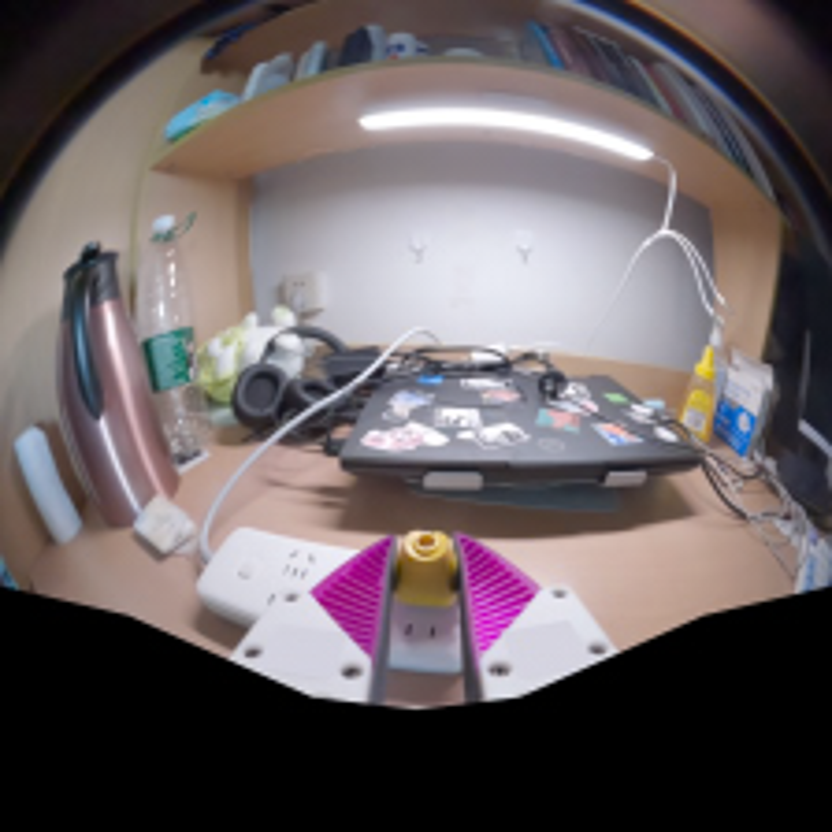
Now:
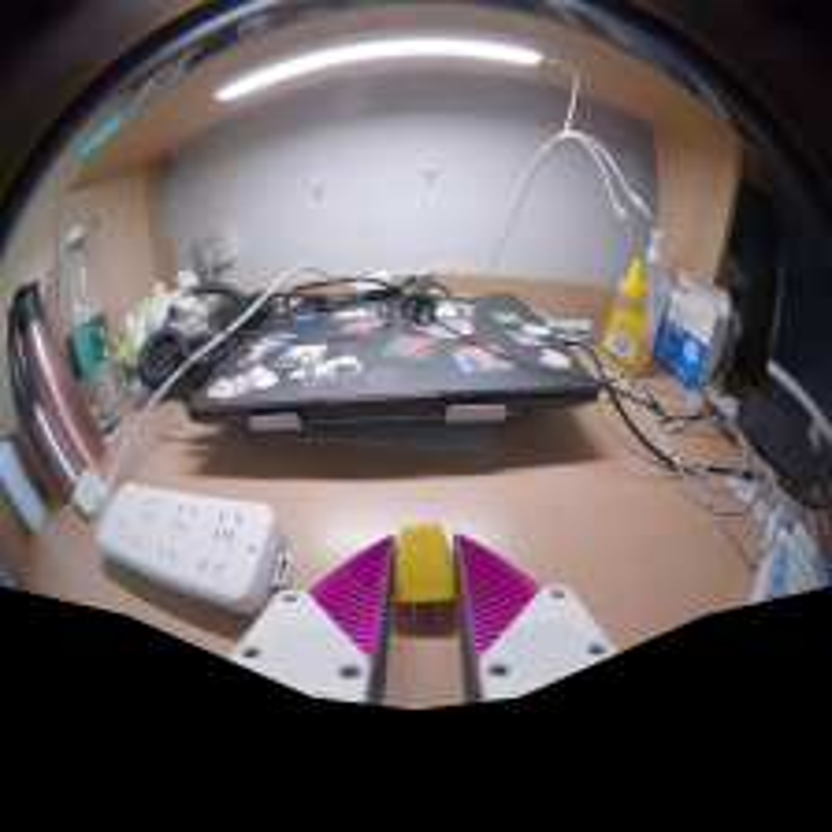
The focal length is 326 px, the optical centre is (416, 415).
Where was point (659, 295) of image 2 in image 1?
[721, 375]
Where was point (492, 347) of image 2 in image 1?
[618, 423]
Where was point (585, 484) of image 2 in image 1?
[689, 533]
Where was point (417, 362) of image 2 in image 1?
[570, 433]
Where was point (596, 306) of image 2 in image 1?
[668, 386]
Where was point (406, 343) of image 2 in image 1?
[552, 416]
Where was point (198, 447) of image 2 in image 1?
[328, 498]
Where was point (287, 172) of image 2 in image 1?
[388, 228]
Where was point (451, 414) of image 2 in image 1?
[609, 479]
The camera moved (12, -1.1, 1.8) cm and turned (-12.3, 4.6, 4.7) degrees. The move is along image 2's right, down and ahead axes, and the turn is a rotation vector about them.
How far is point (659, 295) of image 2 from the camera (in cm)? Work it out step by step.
Same point in image 1: (721, 375)
Lens distortion: too large to triangulate
Estimated depth: about 33.9 cm
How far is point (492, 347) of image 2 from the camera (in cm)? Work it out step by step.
Same point in image 1: (618, 423)
Lens distortion: too large to triangulate
Estimated depth: about 28.9 cm
